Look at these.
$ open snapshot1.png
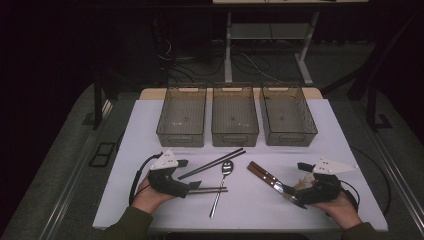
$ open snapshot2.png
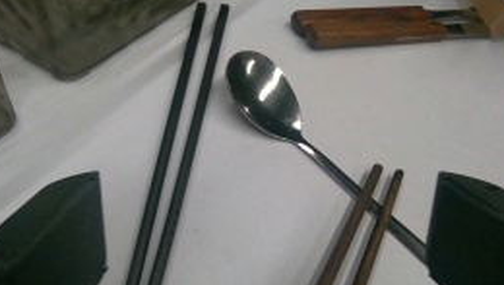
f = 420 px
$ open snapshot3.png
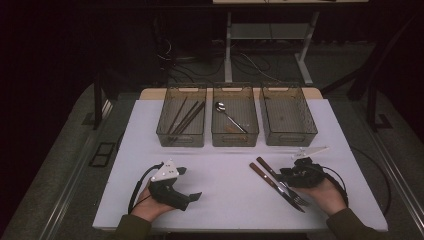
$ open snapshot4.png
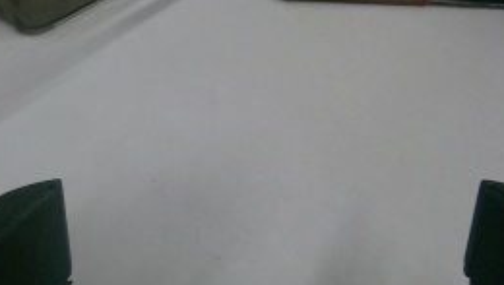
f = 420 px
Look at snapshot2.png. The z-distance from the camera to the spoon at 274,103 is 207mm.
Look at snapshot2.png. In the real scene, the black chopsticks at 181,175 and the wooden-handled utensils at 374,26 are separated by 165mm, point to point.
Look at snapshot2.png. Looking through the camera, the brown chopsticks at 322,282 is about 156mm away.
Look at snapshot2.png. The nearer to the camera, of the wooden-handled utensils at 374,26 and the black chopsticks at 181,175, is the black chopsticks.
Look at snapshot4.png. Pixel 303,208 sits 161mm from the camera.
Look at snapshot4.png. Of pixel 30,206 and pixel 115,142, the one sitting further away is pixel 115,142.
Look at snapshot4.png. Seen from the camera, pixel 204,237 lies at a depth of 146mm.
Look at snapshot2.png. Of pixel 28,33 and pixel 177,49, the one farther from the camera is pixel 177,49.
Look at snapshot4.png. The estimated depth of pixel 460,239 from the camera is 163mm.
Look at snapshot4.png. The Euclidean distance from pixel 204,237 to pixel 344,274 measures 50mm.
